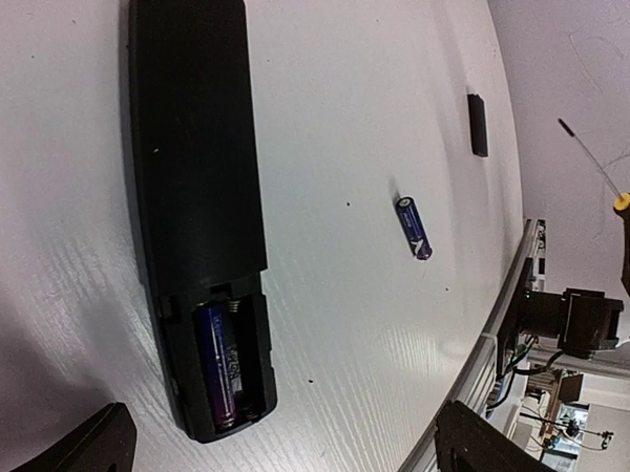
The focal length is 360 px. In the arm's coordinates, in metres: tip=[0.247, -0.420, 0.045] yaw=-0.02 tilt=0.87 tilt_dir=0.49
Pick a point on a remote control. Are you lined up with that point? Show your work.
Remote control: at (194, 136)
Where the gripper would land if lowered straight down: (229, 401)
Offset right in the picture ≈ -0.012 m
Offset up in the picture ≈ 0.083 m
Picture right, in the arm's axes = (cos(yaw), sin(yaw)) = (cos(-0.02), sin(-0.02)) = (1.000, -0.020)
Picture up, in the arm's axes = (-sin(yaw), cos(yaw)) = (0.020, 1.000)
Move = offset right * picture right + offset up * picture up = -0.012 * (1.000, -0.020) + 0.083 * (0.020, 1.000) = (-0.010, 0.083) m
Goal = tip + move = (0.247, -0.420) + (-0.010, 0.083) = (0.237, -0.337) m
Length of the move = sqrt((-0.010)^2 + 0.083^2) = 0.084 m
Lined up (within 0.02 m)? 0.084 >= 0.02, so no
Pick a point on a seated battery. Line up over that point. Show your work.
Seated battery: at (218, 362)
Where the gripper would land if lowered straight down: (229, 401)
Offset right in the picture ≈ -0.003 m
Offset up in the picture ≈ 0.015 m
Picture right, in the arm's axes = (cos(yaw), sin(yaw)) = (cos(-0.02), sin(-0.02)) = (1.000, -0.020)
Picture up, in the arm's axes = (-sin(yaw), cos(yaw)) = (0.020, 1.000)
Move = offset right * picture right + offset up * picture up = -0.003 * (1.000, -0.020) + 0.015 * (0.020, 1.000) = (-0.003, 0.015) m
Goal = tip + move = (0.247, -0.420) + (-0.003, 0.015) = (0.244, -0.405) m
Length of the move = sqrt((-0.003)^2 + 0.015^2) = 0.015 m
Lined up to begin with (within 0.02 m)? 0.015 < 0.02, so yes
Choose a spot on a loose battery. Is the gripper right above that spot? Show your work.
Loose battery: at (414, 227)
Where the gripper would land if lowered straight down: (229, 401)
Offset right in the picture ≈ 0.129 m
Offset up in the picture ≈ 0.057 m
Picture right, in the arm's axes = (cos(yaw), sin(yaw)) = (cos(-0.02), sin(-0.02)) = (1.000, -0.020)
Picture up, in the arm's axes = (-sin(yaw), cos(yaw)) = (0.020, 1.000)
Move = offset right * picture right + offset up * picture up = 0.129 * (1.000, -0.020) + 0.057 * (0.020, 1.000) = (0.130, 0.054) m
Goal = tip + move = (0.247, -0.420) + (0.130, 0.054) = (0.377, -0.366) m
Length of the move = sqrt(0.130^2 + 0.054^2) = 0.141 m
Lined up (within 0.02 m)? 0.141 >= 0.02, so no
